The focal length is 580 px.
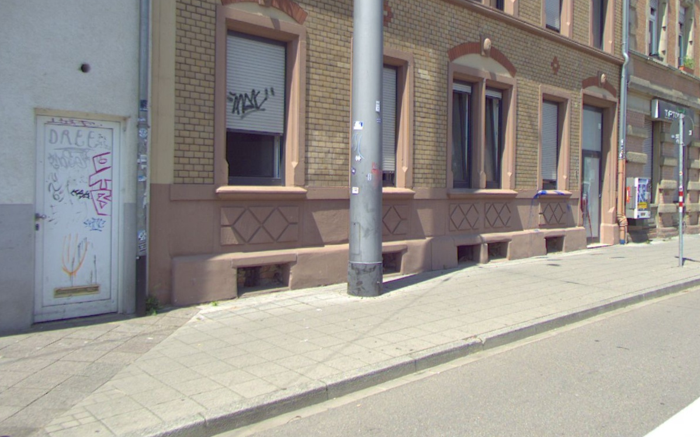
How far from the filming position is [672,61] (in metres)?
16.5

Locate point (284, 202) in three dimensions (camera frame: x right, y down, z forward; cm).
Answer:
(-86, -21, 773)

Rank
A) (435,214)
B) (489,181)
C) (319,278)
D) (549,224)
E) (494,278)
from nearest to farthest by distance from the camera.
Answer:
1. (319,278)
2. (494,278)
3. (435,214)
4. (489,181)
5. (549,224)

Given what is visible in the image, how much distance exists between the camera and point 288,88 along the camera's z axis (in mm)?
7855

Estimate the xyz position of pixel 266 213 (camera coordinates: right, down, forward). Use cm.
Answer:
(-108, -6, 753)

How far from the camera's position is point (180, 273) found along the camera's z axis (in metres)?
6.69

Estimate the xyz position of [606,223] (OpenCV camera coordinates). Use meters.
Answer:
(6.48, 0.13, 14.70)

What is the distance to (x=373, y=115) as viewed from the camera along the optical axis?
24.4 ft

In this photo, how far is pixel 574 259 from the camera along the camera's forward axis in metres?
11.4

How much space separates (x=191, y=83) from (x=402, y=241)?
161 inches

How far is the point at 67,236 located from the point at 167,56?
218 centimetres

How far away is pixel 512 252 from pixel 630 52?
7205 millimetres

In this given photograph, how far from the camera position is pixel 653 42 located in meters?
16.7

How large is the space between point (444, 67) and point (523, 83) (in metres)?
2.57

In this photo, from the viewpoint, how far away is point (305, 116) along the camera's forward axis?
7851 millimetres

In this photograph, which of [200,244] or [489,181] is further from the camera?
[489,181]

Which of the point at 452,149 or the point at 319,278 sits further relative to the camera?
the point at 452,149

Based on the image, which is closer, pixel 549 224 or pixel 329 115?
pixel 329 115

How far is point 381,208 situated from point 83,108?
12.0 feet

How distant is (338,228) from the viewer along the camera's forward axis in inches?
330

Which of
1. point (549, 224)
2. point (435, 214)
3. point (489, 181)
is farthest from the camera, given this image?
point (549, 224)

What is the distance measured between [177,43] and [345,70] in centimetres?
258

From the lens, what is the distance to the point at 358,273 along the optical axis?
747 cm
